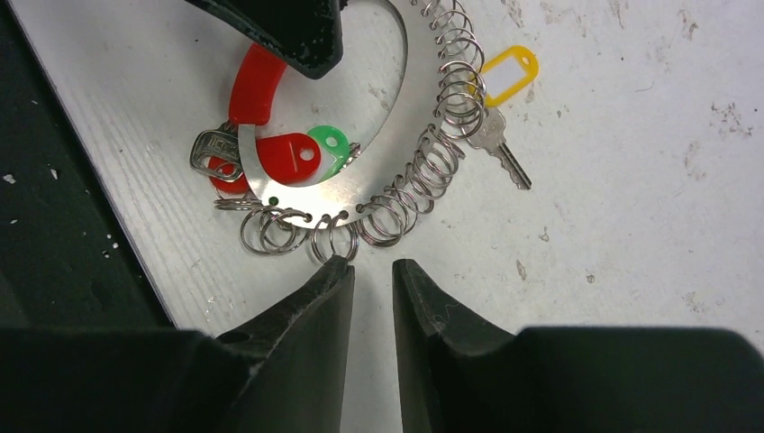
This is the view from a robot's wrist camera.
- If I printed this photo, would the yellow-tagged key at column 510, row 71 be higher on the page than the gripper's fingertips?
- yes
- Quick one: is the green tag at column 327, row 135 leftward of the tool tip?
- yes
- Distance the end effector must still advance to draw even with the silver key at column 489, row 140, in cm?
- roughly 8.1 centimetres
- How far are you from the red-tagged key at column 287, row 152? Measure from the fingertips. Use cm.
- roughly 6.4 centimetres
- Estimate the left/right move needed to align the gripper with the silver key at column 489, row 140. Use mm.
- 61 millimetres right
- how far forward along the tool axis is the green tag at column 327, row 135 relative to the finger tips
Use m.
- roughly 0.063 metres
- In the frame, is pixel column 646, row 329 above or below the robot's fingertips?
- below
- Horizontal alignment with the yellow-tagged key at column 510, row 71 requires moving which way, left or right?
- right
